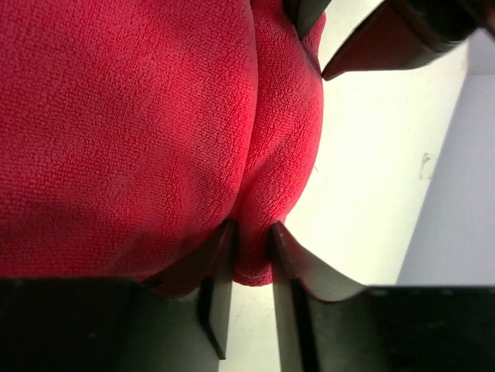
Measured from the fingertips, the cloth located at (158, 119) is 6.7 cm away.
